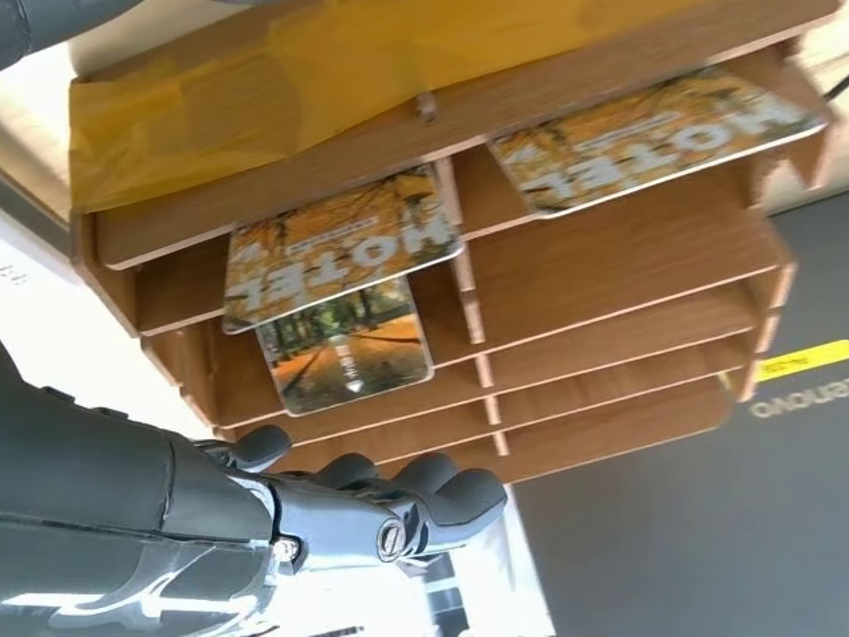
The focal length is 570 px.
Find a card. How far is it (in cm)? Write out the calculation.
Position in the image: (344, 348)
Opposite edges: (271, 372), (419, 326)
Size in the image = sqrt((419 - 271)^2 + (372 - 326)^2) = 155 px
True size: about 5.4 cm
Depth = focal length * true size / size in the image = 570 * 5.4 / 155 = 19.9 cm
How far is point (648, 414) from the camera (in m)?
0.239
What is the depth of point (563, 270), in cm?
19.7
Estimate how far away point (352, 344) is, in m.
0.199
